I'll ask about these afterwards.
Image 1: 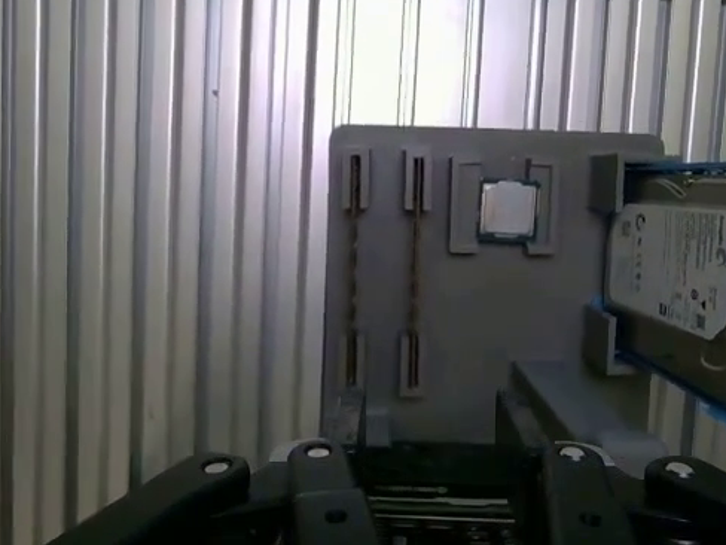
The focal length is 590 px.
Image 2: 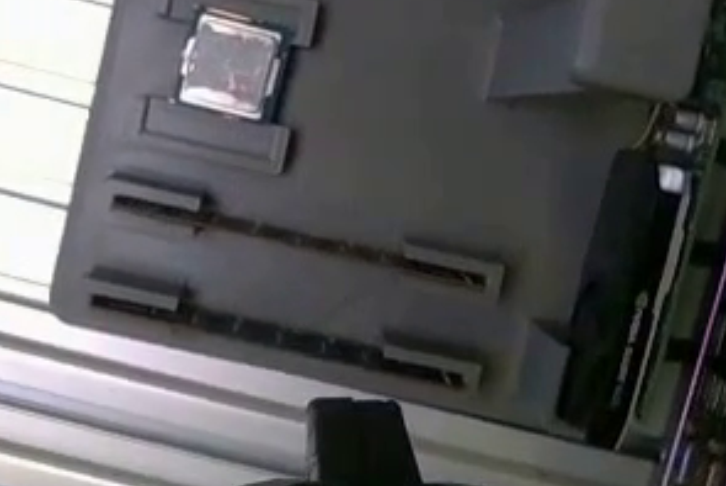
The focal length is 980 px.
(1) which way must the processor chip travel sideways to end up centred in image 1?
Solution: left
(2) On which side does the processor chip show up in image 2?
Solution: left
